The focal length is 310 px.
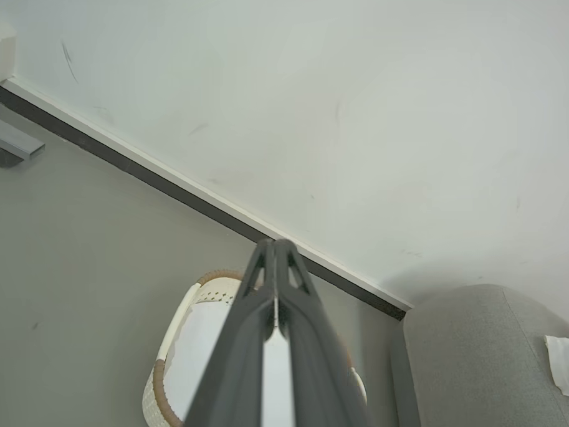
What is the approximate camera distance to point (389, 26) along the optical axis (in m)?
0.481

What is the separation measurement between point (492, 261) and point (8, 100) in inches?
44.94

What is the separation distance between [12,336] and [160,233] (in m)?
0.304

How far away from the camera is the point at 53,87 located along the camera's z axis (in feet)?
1.916

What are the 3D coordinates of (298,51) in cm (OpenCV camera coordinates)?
(2.2, -26.9, 51.4)

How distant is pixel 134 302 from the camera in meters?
0.506

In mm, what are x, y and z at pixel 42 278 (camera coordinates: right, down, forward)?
(-382, 102, 449)

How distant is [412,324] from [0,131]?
0.897m

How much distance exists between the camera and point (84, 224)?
54.6 cm

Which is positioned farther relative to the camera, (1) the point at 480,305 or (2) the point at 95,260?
(1) the point at 480,305

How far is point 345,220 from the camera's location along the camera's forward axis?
2.347ft

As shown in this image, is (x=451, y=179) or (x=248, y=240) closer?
(x=451, y=179)

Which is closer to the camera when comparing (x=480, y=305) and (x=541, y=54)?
(x=541, y=54)

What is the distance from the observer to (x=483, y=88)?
0.520m

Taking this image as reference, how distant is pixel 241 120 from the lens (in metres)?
0.593

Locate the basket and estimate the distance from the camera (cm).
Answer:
[158,388], 31.1 cm

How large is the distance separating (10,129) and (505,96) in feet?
2.792

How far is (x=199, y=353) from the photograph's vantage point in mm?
440
